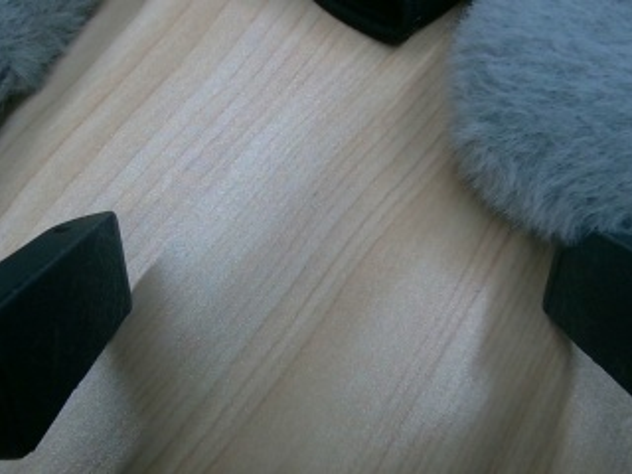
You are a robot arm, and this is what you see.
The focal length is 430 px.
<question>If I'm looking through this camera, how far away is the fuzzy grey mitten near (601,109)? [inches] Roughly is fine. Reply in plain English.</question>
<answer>The fuzzy grey mitten near (601,109) lies at roughly 3 in from the camera.</answer>
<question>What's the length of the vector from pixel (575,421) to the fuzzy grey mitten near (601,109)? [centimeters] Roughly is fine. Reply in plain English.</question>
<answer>Going straight from pixel (575,421) to the fuzzy grey mitten near (601,109) covers 6 cm.</answer>
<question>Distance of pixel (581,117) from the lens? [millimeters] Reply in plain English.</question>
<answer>The z-distance from the camera to pixel (581,117) is 80 mm.</answer>
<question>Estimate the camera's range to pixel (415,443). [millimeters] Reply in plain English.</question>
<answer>From the viewpoint of this photo, pixel (415,443) is 86 mm away.</answer>
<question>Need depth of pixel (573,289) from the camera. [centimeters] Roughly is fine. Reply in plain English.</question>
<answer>Looking through the camera, pixel (573,289) is about 8 cm away.</answer>
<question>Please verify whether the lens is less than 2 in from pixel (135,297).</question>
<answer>no</answer>
